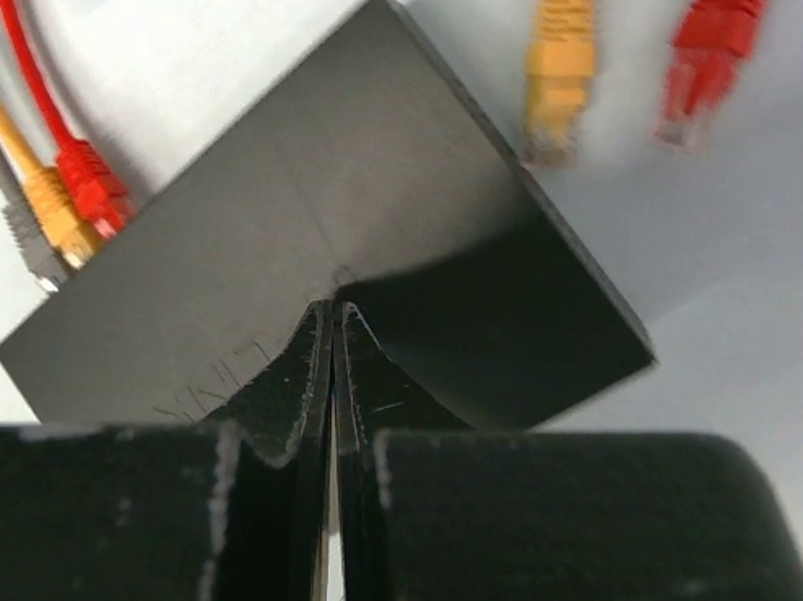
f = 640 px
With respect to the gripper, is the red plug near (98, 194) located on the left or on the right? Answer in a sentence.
The answer is left.
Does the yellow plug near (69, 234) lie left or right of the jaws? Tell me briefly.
Left for the yellow plug near (69, 234).
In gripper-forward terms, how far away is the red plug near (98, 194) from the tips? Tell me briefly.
Approximately 46 millimeters.
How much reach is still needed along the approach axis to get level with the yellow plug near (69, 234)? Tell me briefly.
38 millimeters.
